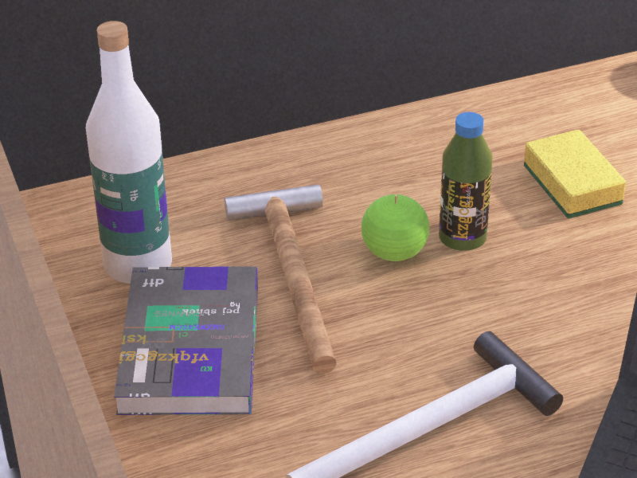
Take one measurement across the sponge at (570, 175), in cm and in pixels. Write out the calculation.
Real span ≈ 8.1 cm
Edges: (548, 194), (599, 152)
Apparent span = sqrt((599 - 548)^2 + (194 - 152)^2) = 66 px
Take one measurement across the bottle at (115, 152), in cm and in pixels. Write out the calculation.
Real span ≈ 7.5 cm
Edges: (89, 156), (161, 147)
Apparent span = sqrt((161 - 89)^2 + (156 - 147)^2) = 73 px
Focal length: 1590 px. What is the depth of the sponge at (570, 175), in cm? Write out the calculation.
Depth = focal length * real span / apparent span = 1590 * 8.1 / 66 = 195.1 cm
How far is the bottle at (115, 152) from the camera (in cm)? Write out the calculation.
Depth = focal length * real span / apparent span = 1590 * 7.5 / 73 = 163.4 cm
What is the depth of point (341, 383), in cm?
160.8
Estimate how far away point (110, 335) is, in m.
1.667
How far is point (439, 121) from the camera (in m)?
1.960
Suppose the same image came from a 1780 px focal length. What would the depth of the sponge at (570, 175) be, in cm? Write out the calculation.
Depth = focal length * real span / apparent span = 1780 * 8.1 / 66 = 218.5 cm
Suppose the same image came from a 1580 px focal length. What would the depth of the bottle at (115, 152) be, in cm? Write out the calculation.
Depth = focal length * real span / apparent span = 1580 * 7.5 / 73 = 162.3 cm
